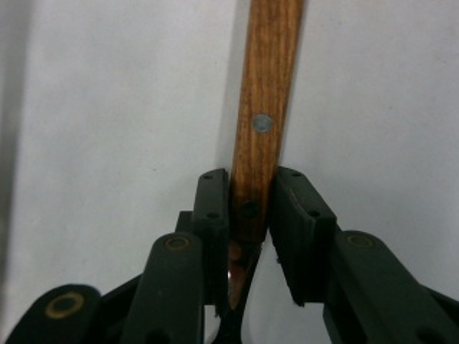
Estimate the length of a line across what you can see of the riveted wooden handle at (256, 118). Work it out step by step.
Actual span ≈ 1.2 cm
Edges: (238, 116), (283, 122)
Span in pixels = √((283 − 238)² + (122 − 116)²) = 45 px
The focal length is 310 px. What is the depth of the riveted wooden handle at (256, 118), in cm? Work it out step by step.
Depth = focal length × actual span ÷ span in pixels = 310 × 1.2 ÷ 45 = 8.3 cm
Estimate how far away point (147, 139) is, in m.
0.106
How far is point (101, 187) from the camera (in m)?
0.110
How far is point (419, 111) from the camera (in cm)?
9.9
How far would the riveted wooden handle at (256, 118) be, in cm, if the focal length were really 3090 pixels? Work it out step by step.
Depth = focal length × actual span ÷ span in pixels = 3090 × 1.2 ÷ 45 = 82.4 cm
